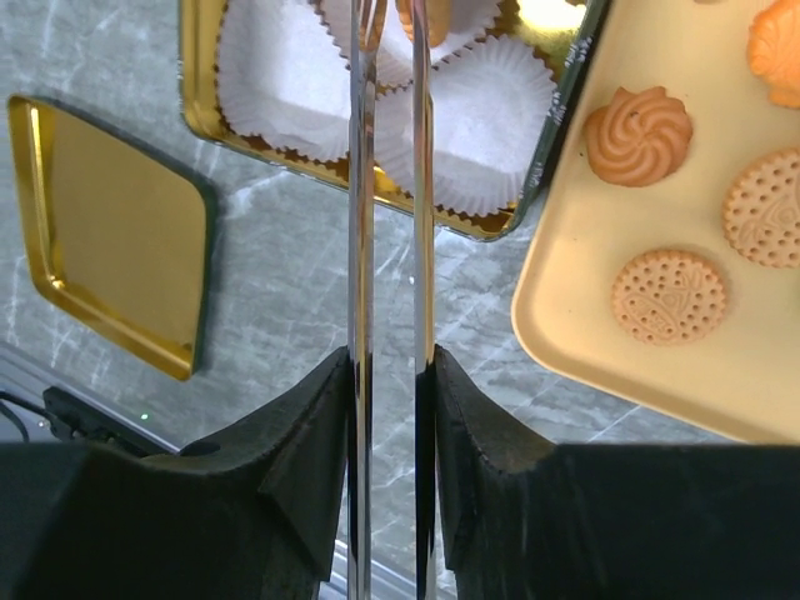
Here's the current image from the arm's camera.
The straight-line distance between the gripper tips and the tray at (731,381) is 186mm.
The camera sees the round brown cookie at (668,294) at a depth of 223mm.
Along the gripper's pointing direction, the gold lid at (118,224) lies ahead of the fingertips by 192mm.
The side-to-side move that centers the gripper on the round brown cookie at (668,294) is 122mm right.
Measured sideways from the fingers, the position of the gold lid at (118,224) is 214mm left.
